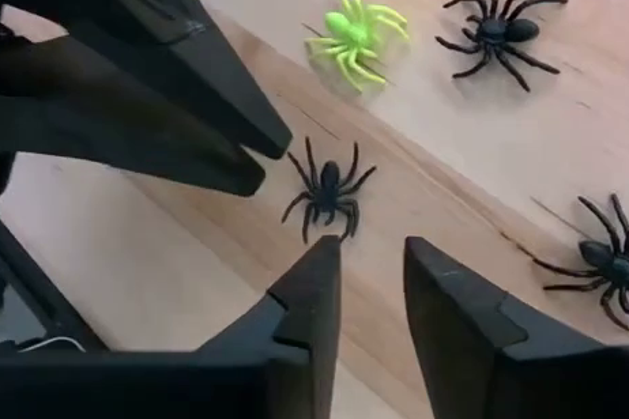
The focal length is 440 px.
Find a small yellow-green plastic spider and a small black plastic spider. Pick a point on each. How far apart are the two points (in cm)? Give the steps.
Small yellow-green plastic spider: pixel (351, 41), depth ≈ 13.4 cm
Small black plastic spider: pixel (324, 191), depth ≈ 14.3 cm
Gap in the image plane ≈ 4.6 cm
Depth gap = 14.3 − 13.4 = 0.9 cm
Straight-line distance = √(gap in the image plane² + depth gap²) = √(4.6² + 0.9²) = 4.7 cm
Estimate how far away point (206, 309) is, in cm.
16.2
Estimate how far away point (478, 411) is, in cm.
6.6
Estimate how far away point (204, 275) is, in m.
0.162
